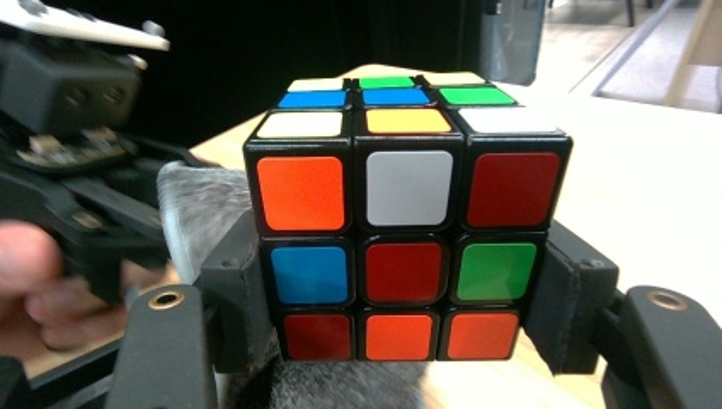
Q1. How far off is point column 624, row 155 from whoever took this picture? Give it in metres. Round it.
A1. ~0.34 metres.

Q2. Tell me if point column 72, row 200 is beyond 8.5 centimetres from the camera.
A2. Yes.

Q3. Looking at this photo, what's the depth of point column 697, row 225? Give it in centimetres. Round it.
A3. ~27 centimetres.

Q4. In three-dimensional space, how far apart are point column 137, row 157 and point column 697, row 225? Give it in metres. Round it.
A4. ~0.37 metres.

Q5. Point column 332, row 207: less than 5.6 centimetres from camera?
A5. No.

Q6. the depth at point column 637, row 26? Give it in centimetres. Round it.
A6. ~249 centimetres.

